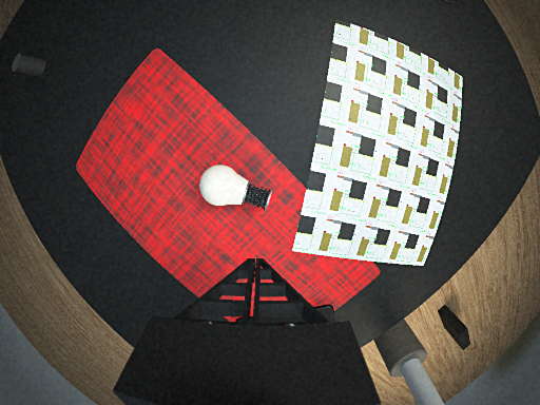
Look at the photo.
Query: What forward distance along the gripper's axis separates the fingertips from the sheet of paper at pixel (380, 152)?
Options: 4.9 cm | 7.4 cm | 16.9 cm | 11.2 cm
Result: 11.2 cm
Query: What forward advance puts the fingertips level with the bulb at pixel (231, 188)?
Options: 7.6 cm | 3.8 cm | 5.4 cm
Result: 7.6 cm
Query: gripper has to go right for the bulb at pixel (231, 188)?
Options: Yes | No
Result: No
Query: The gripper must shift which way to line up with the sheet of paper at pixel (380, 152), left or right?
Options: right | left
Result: right
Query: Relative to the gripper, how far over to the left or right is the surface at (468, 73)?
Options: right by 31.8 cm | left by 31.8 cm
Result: right by 31.8 cm
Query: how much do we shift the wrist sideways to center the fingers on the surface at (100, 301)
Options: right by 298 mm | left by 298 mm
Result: left by 298 mm
